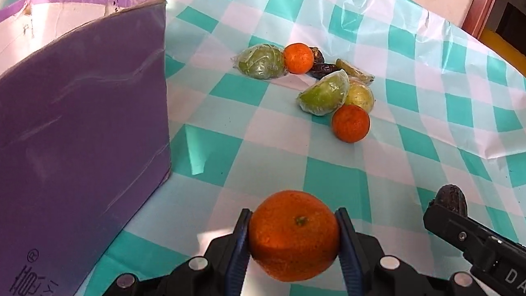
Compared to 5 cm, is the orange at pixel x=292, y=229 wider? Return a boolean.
false
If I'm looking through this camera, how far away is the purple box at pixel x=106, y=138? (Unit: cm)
around 8.7 cm
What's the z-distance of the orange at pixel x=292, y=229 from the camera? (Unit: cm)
around 9.5 cm
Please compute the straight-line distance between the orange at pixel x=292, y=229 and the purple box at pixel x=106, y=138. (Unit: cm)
around 8.9 cm
